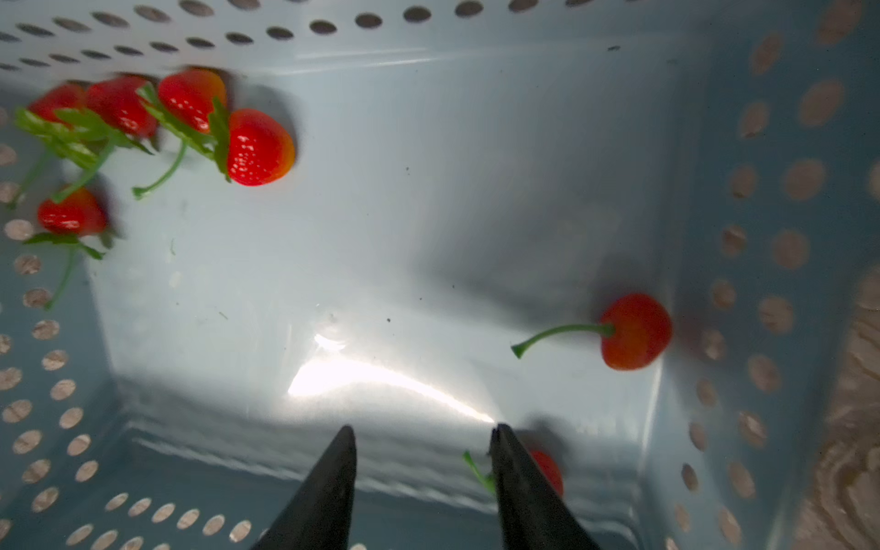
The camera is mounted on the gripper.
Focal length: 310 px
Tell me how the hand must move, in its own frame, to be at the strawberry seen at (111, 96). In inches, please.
5 inches left, 4 inches up, 3 inches forward

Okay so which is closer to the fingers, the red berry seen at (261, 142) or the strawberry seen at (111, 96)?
The red berry

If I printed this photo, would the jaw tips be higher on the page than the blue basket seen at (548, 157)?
No

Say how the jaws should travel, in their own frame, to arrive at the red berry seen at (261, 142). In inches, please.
3 inches left, 3 inches up, 2 inches forward

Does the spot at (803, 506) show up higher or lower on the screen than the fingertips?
Lower

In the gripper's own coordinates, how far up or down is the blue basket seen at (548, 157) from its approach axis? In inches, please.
3 inches up

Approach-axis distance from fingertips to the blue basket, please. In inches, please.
2 inches

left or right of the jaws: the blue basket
Right

